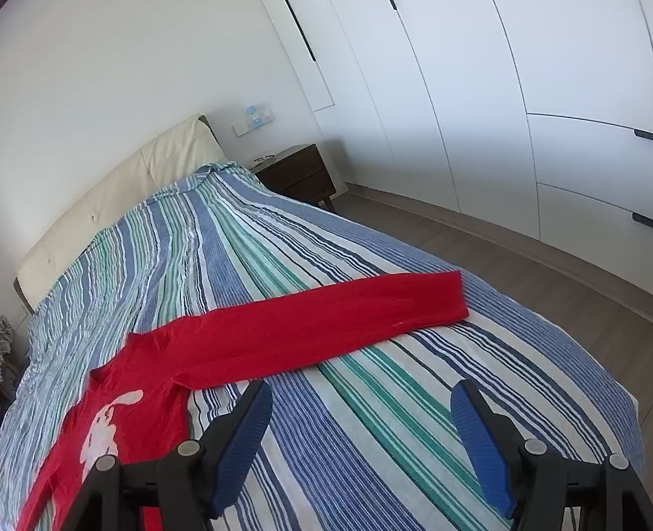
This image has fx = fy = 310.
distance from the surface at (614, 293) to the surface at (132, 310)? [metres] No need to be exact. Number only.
1.33
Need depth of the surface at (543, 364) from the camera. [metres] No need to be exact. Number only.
0.18
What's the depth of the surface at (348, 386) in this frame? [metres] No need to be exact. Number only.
0.24
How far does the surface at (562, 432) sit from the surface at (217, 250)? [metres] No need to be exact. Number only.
0.67
